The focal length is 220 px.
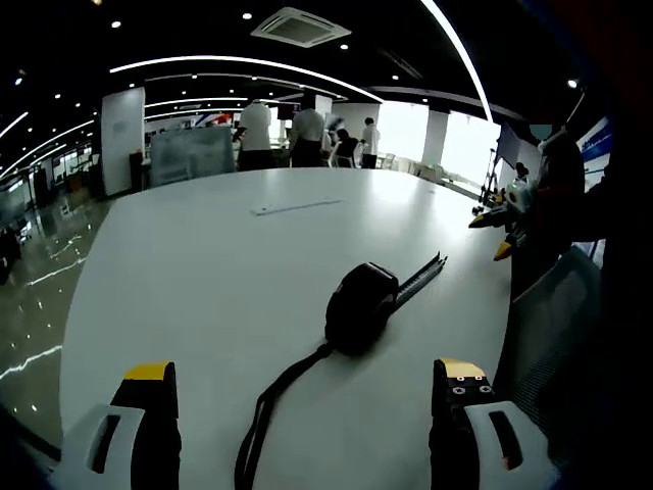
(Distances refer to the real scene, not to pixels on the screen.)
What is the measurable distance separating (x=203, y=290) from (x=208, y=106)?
23.879ft

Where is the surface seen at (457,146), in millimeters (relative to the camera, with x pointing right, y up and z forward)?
(3800, 3006, 4280)

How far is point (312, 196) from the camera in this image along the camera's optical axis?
693 millimetres

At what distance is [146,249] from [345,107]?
7.867 m

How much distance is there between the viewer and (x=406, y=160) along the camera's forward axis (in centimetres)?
528.7

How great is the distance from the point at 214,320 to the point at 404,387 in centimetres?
22.9

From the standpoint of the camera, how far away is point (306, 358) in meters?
0.207

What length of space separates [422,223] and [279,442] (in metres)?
0.667

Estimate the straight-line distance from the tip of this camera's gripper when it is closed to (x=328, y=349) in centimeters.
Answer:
11.2

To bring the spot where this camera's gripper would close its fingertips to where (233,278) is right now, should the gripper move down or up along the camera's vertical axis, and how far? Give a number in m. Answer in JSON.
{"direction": "up", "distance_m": 0.030}

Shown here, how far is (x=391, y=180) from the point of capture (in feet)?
4.054

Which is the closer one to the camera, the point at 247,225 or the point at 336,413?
the point at 336,413

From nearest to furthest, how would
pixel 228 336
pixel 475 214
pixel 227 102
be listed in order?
pixel 228 336, pixel 475 214, pixel 227 102

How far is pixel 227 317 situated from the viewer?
0.790 ft

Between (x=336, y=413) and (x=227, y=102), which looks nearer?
(x=336, y=413)

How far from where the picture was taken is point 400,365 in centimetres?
20.7

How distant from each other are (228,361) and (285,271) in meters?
0.172

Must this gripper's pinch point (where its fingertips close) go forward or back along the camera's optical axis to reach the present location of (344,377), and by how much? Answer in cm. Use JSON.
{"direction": "forward", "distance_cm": 7.9}

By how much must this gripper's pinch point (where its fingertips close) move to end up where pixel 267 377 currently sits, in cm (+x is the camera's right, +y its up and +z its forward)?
(-5.0, -5.7, 7.0)

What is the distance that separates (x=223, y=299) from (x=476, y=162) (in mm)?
6188

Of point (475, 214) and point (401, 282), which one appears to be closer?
point (401, 282)

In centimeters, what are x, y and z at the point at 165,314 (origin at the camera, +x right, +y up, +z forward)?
(-19.4, -7.3, 22.5)

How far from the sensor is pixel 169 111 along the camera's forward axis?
425.1 centimetres

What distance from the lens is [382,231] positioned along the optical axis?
513 millimetres

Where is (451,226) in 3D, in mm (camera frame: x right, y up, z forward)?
(473, 114, 640)

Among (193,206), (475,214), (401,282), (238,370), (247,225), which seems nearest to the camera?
(238,370)

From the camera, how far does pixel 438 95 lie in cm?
380.9
